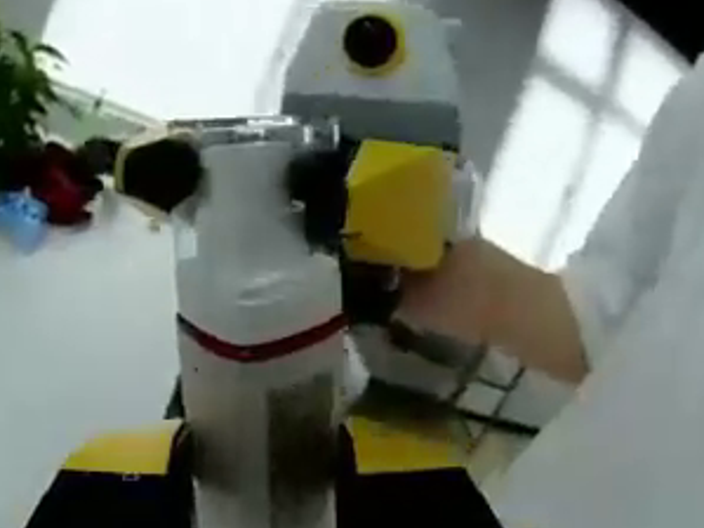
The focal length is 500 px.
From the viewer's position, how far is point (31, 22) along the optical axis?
1.777 m

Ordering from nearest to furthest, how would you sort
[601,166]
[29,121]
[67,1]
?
[29,121] → [67,1] → [601,166]

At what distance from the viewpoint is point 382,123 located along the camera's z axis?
194 mm

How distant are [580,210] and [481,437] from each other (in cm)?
133.8

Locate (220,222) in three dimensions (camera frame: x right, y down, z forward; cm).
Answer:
(-2.3, -0.7, 8.5)

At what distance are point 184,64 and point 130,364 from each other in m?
1.829

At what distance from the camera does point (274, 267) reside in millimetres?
89

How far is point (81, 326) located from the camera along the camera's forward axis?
0.614 metres

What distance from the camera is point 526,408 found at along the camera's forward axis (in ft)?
9.061

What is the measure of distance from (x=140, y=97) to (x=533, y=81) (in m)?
1.962

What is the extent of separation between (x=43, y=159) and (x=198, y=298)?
1.030 m

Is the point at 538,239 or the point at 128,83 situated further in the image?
the point at 538,239

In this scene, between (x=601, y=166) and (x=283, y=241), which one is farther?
(x=601, y=166)

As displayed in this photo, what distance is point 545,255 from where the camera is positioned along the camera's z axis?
104.35 inches

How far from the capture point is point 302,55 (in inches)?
7.70

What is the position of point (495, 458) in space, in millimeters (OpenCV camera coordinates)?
(782, 1007, 2402)

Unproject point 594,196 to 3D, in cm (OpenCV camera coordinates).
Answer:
(141.5, -34.1, 262.0)

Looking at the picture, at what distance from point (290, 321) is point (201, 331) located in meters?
0.017

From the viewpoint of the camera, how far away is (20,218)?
2.354 ft

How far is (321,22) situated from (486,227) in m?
2.438

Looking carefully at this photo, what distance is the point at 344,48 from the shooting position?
0.190 metres

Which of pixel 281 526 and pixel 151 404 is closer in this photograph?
pixel 281 526

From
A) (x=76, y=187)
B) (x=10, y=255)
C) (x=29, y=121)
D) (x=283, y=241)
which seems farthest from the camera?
(x=76, y=187)
